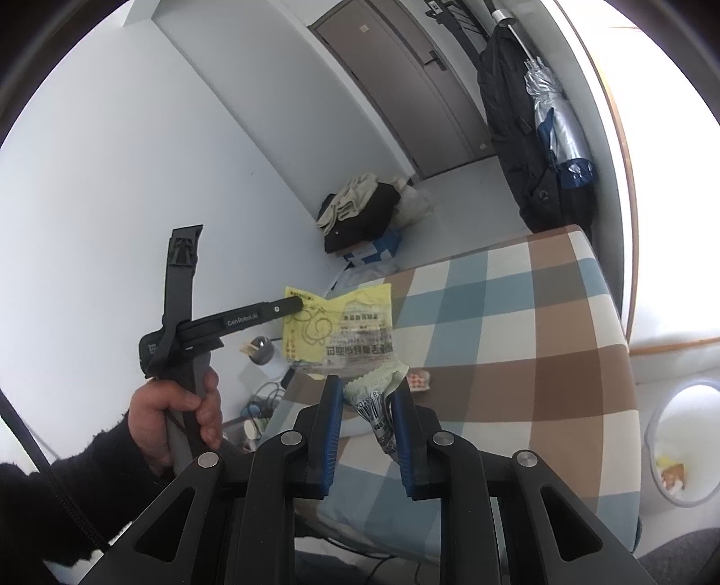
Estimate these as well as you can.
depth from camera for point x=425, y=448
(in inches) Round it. about 3 inches
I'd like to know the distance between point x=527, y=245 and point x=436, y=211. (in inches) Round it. about 61 inches
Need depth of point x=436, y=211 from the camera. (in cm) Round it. about 175 centimeters
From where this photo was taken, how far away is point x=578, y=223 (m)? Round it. about 0.41 meters
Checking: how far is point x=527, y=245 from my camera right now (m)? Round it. about 0.33 meters
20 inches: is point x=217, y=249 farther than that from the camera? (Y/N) Y
